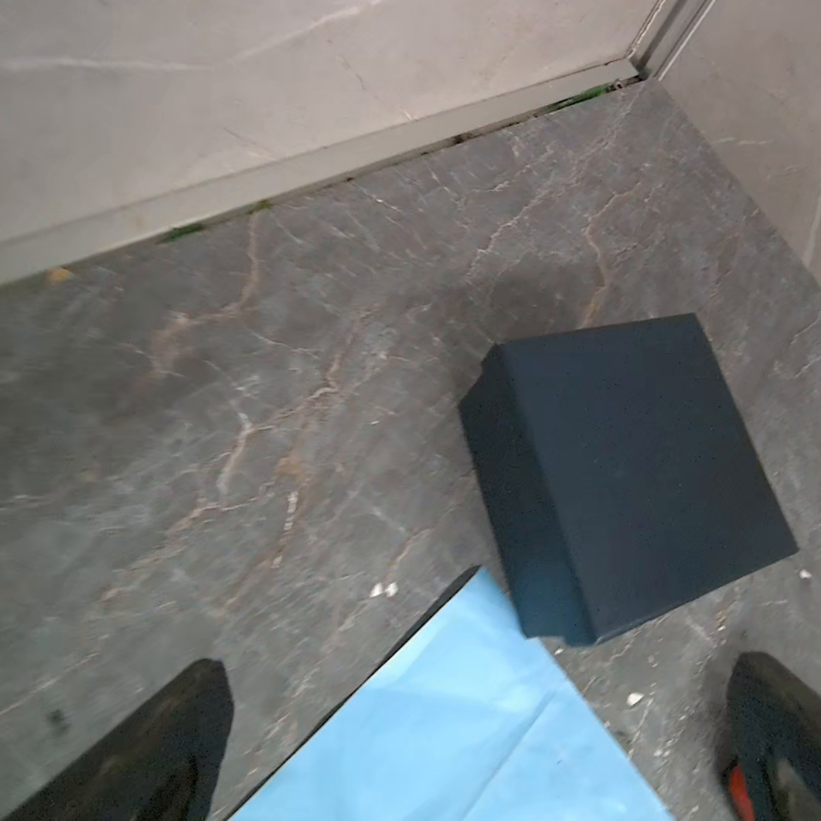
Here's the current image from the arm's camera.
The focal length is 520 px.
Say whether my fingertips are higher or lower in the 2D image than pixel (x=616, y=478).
Lower
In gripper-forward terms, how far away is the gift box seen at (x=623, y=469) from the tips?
Approx. 5 inches
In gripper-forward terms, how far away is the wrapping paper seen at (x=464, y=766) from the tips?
Approx. 3 inches
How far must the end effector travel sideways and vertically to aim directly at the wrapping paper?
Left 0 inches, down 6 inches
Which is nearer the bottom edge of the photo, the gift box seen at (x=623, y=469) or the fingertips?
The fingertips
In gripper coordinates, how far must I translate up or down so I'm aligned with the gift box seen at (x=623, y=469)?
Down 2 inches
